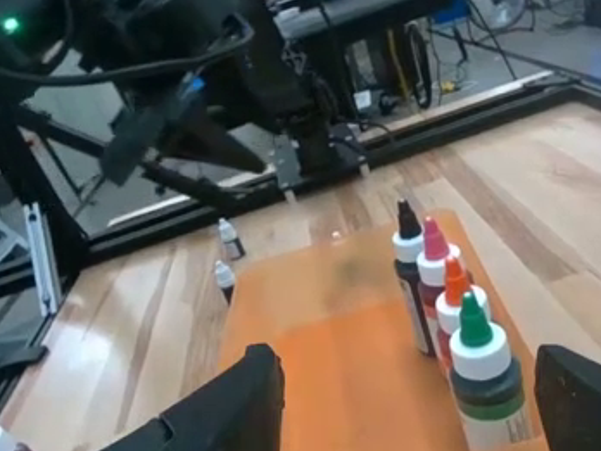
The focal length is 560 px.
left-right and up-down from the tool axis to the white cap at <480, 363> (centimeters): 4.6 to the right and 7.5 down
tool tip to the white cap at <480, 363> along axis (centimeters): 13.2
